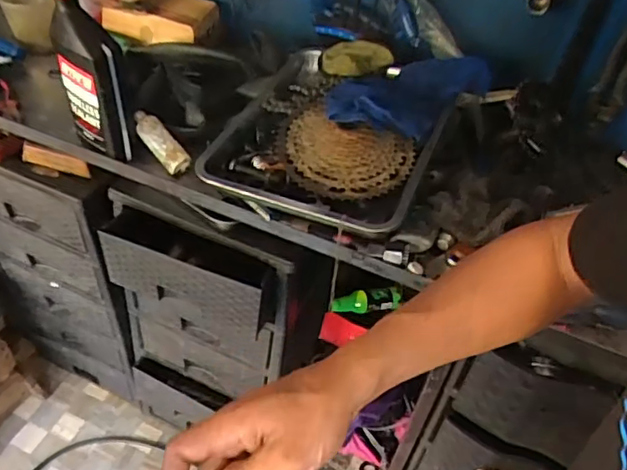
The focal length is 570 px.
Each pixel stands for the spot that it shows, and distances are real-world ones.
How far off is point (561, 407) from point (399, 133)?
436 millimetres

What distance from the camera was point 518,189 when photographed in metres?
0.782

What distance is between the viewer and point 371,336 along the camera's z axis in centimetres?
41.4

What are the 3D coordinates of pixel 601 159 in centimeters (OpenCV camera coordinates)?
(45.6, -12.0, 91.4)

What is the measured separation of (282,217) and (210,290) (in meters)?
0.210

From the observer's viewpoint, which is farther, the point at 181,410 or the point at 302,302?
the point at 181,410

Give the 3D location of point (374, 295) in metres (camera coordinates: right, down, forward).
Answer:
(0.143, 0.143, 1.333)

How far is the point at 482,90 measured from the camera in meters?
0.928

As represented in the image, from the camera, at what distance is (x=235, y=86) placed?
0.995 metres

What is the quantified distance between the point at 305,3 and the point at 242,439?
33.22 inches

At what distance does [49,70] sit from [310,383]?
94.0 centimetres

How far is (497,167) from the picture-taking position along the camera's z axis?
0.901 meters

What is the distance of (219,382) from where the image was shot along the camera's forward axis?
4.047 feet

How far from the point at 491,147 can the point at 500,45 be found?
155mm

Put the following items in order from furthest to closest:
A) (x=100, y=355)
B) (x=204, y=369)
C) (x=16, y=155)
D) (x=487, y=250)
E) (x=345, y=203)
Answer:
(x=100, y=355), (x=204, y=369), (x=16, y=155), (x=345, y=203), (x=487, y=250)

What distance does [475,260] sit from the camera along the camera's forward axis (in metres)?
0.462

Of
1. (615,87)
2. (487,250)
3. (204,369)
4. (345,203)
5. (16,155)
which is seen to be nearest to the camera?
(487,250)

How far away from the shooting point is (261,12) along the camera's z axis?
107.1 cm

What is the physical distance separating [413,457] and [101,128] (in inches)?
32.78

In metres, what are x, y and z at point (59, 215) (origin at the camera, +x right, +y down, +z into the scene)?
(-0.468, -0.035, 1.045)

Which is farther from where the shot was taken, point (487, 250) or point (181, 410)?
point (181, 410)

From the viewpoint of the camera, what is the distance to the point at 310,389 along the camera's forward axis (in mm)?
380
